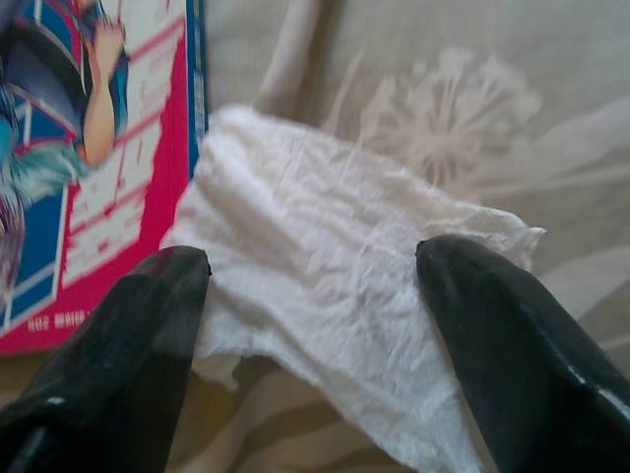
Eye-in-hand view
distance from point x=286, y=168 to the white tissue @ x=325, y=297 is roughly 4.0 centimeters
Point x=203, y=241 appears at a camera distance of 11.5 centimeters.
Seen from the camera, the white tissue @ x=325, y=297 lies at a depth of 10.2 centimeters.
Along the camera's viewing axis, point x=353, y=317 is 10.0 centimeters out.
